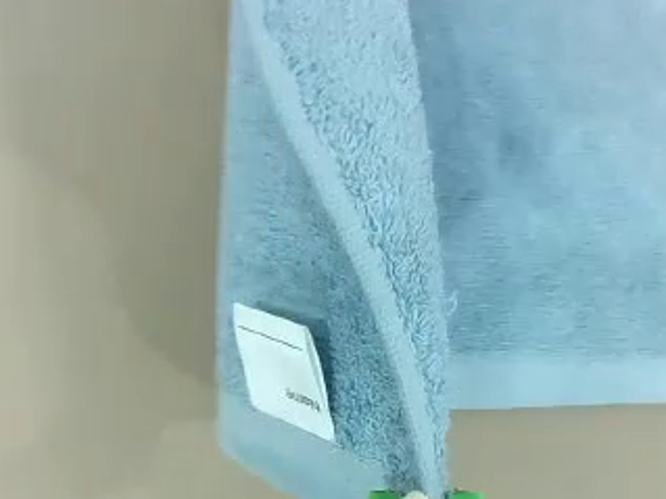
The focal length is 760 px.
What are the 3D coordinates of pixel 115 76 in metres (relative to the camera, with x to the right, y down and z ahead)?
(-0.069, -0.056, 0.230)

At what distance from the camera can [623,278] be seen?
0.843 ft

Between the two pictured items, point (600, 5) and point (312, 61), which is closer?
point (312, 61)

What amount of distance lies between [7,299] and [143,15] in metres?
0.10

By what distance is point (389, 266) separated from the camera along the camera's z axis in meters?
0.14

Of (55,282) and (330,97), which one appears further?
(55,282)

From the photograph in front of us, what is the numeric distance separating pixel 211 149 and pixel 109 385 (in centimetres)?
8.5

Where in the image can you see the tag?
(284, 370)

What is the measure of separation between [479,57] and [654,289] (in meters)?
0.10

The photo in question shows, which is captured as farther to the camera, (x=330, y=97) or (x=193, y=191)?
(x=193, y=191)

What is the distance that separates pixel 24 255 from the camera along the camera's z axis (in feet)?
0.77

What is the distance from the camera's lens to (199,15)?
23.1 centimetres

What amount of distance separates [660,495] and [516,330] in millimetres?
101

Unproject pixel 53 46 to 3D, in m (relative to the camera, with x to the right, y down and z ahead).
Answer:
(-0.090, -0.067, 0.227)

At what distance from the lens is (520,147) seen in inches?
9.67

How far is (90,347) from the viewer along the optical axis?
0.24m

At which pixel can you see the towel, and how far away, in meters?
(560,132), 0.246 meters

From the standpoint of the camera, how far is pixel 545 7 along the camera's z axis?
0.24 m

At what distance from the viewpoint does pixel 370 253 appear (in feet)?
0.46
